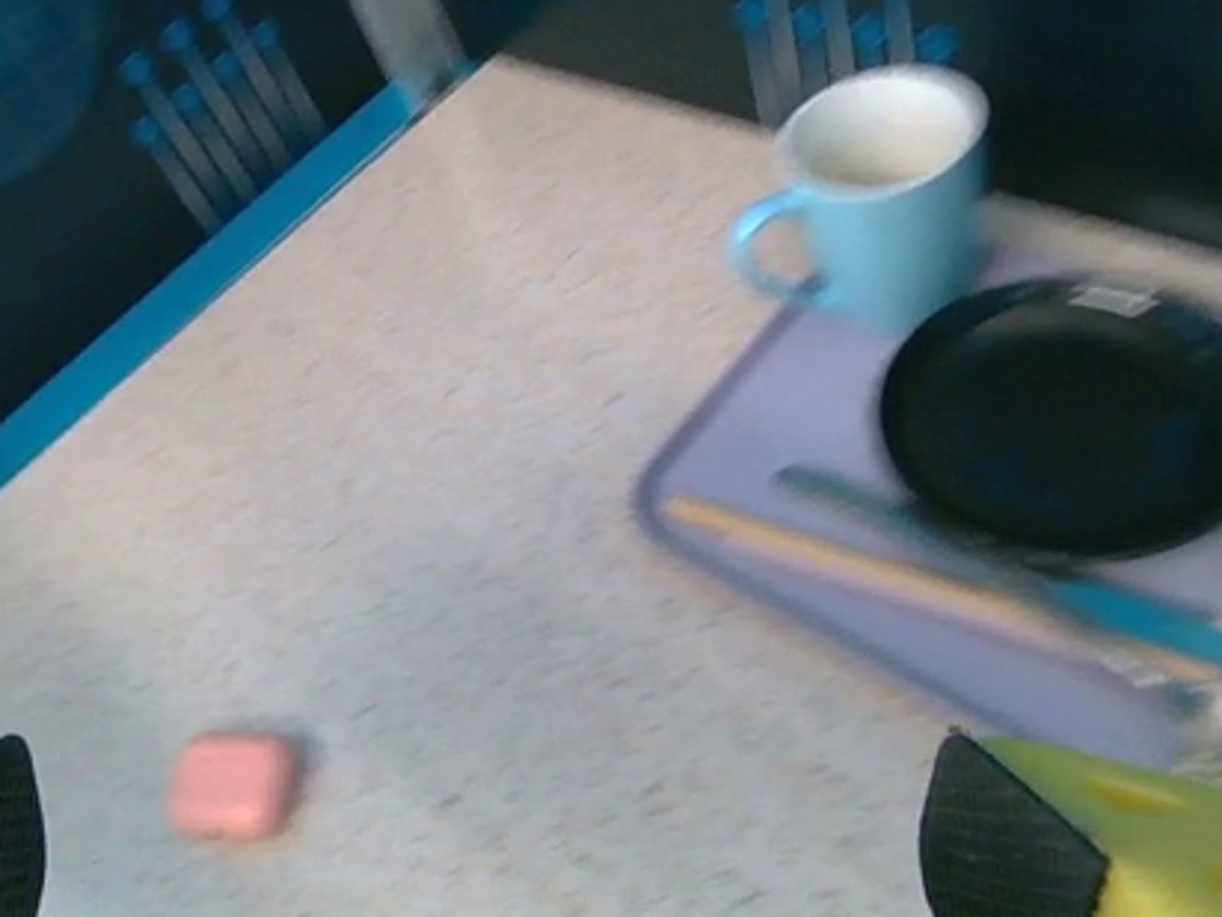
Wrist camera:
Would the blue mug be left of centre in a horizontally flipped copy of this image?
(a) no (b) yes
(b) yes
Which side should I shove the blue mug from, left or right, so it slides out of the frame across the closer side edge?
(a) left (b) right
(a) left
